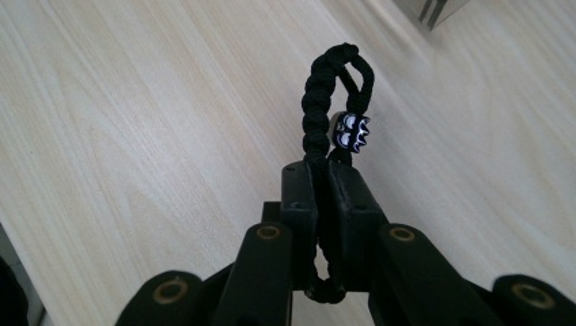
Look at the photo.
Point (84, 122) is 0.0cm above the table.
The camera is 15.2cm above the table.
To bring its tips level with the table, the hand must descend 4.0cm.
